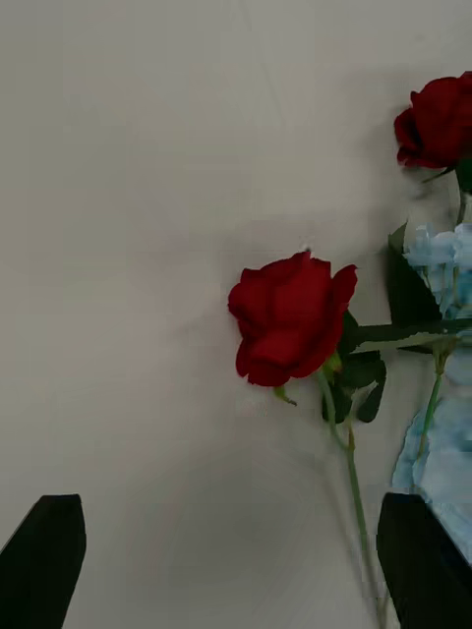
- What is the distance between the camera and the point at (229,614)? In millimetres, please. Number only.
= 255
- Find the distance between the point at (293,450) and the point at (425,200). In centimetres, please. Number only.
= 24.6
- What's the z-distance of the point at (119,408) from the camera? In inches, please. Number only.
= 9.2
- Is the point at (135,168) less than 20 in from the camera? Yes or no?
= yes
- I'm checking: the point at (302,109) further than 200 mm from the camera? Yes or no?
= yes
